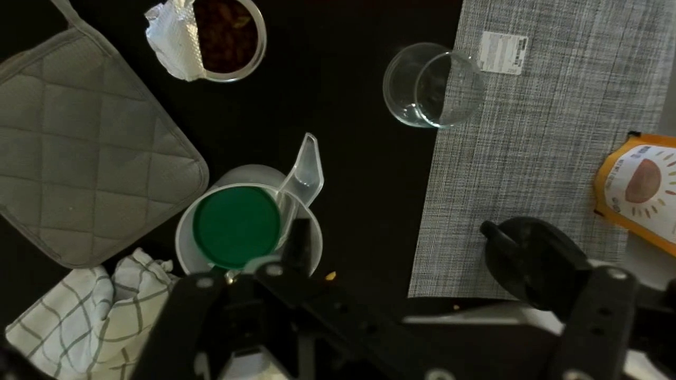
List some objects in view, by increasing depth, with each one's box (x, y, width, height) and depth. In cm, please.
- white plastic container: [175, 183, 148, 91], 37.5 cm
- plastic cup with foil: [145, 0, 122, 82], 37.9 cm
- green round lid: [193, 186, 88, 83], 38.6 cm
- checkered kitchen towel: [6, 249, 171, 131], 40.9 cm
- gray quilted pot holder: [0, 0, 208, 268], 41.9 cm
- clear drinking glass: [383, 43, 101, 85], 46.1 cm
- white paper label: [478, 31, 50, 44], 47.5 cm
- gray woven placemat: [409, 0, 265, 298], 50.5 cm
- orange food packet: [594, 132, 82, 124], 50.5 cm

